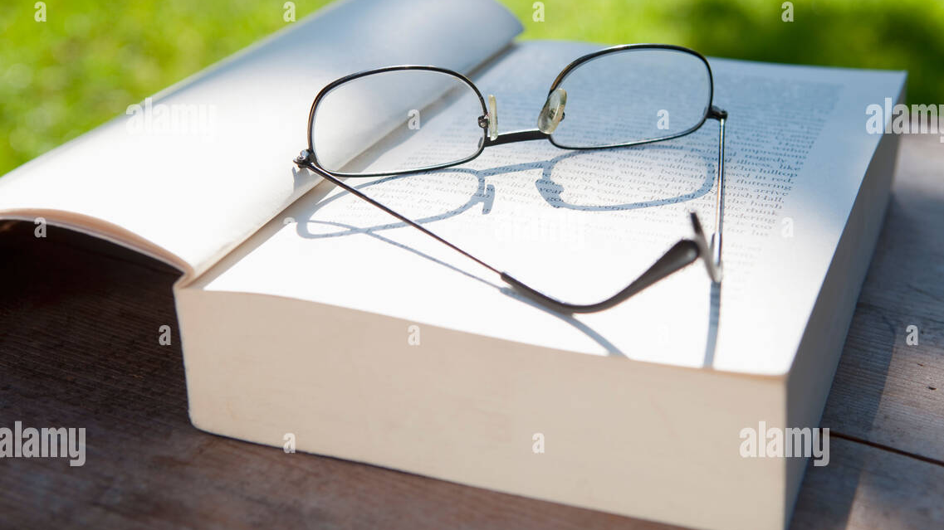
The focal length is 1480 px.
In camera coordinates, the eyeglasses at pixel column 565, row 119 has a depth of 54.6 centimetres.
Looking at the spot at pixel column 785, row 138 and the spot at pixel column 294, row 495, the camera sits closer to the spot at pixel column 294, row 495.
The estimated depth of the eyeglass temple arm at pixel column 633, row 289 from the camera is 41.1 centimetres.
Between the eyeglass temple arm at pixel column 633, row 289 and the eyeglasses at pixel column 565, row 119, the distance is 14.8 centimetres.
Comparing how far the spot at pixel column 930, row 213 and the spot at pixel column 829, row 449 are from the camera, the nearer is the spot at pixel column 829, row 449.
